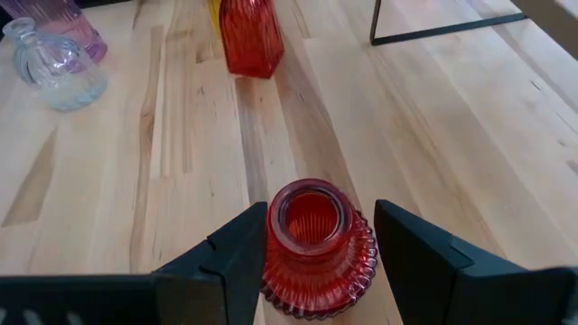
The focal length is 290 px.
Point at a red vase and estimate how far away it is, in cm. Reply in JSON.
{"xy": [249, 27], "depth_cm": 28.2}
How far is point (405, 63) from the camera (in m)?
0.326
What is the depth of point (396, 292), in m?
0.088
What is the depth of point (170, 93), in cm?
32.5
